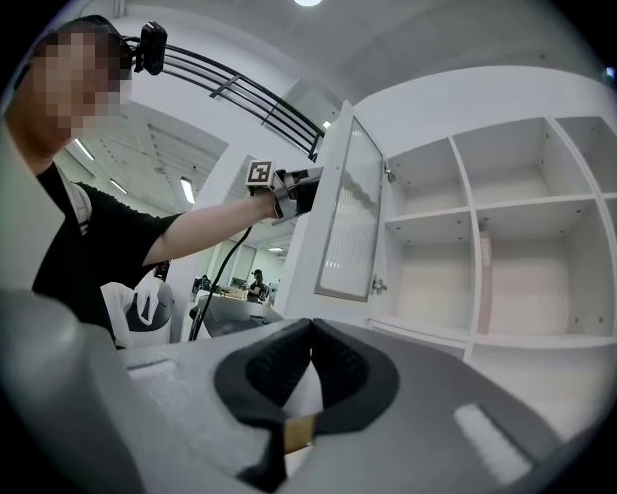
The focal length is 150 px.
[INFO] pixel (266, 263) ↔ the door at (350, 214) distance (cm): 520.6
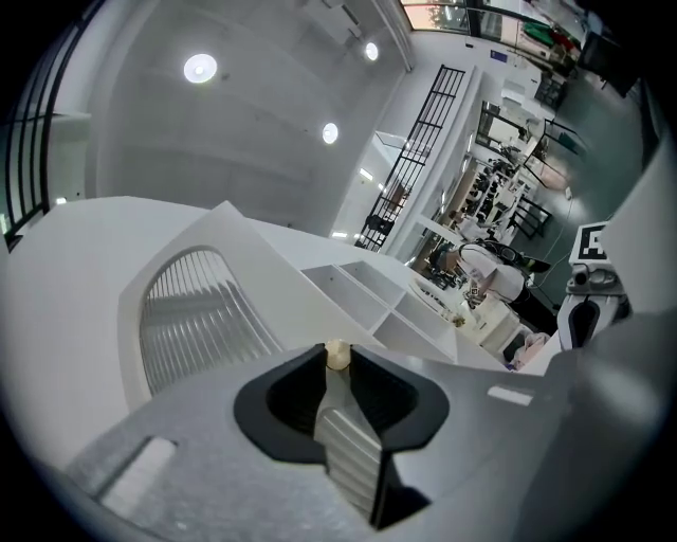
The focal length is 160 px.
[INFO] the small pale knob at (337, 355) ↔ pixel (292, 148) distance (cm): 526.2
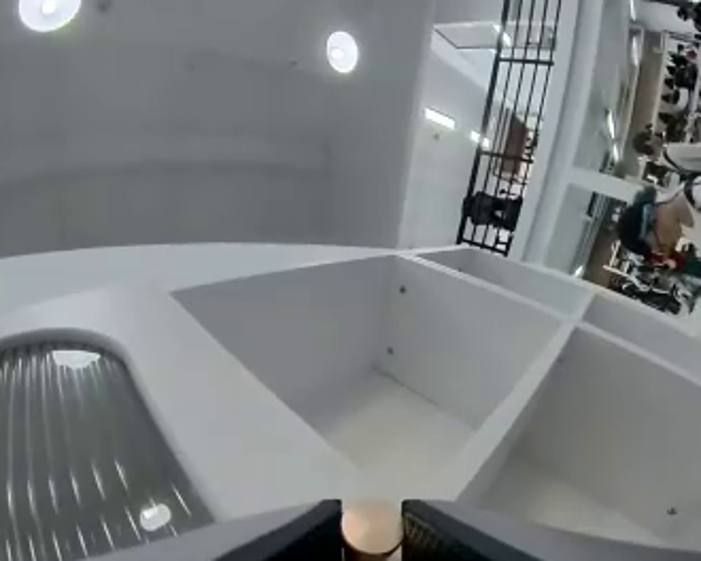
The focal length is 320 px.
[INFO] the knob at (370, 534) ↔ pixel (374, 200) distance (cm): 591.7
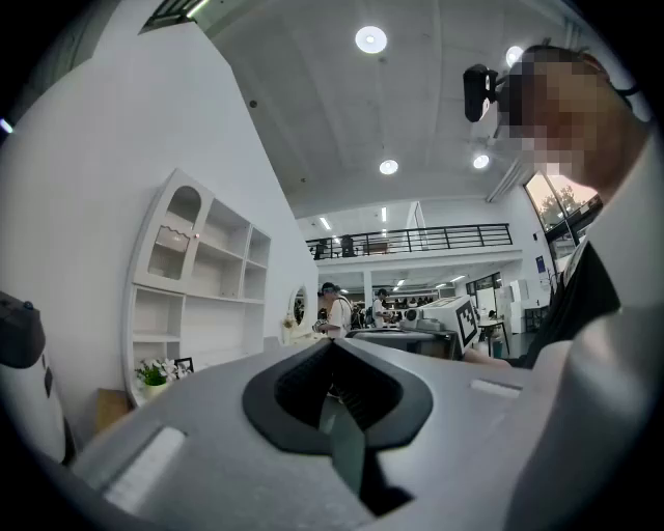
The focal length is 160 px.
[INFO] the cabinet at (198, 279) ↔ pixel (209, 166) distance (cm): 95.6
